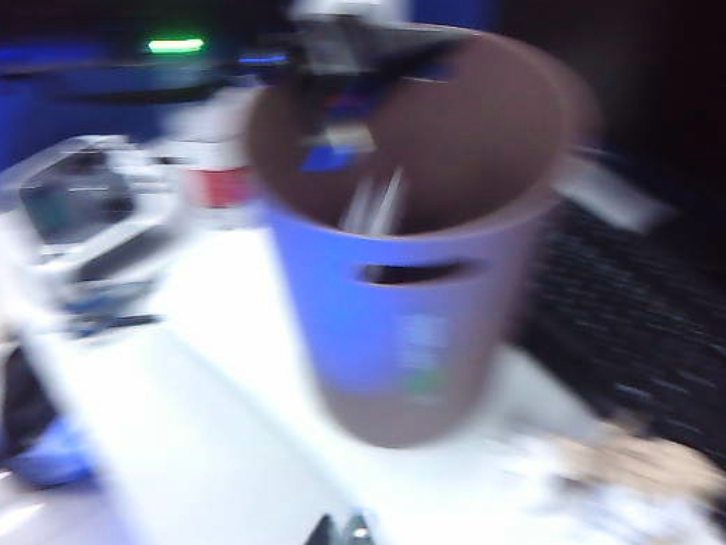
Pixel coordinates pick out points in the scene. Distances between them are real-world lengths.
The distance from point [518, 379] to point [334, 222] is 0.21 m.
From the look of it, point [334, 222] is 0.48 m from the camera.
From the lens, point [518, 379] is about 0.53 m away.
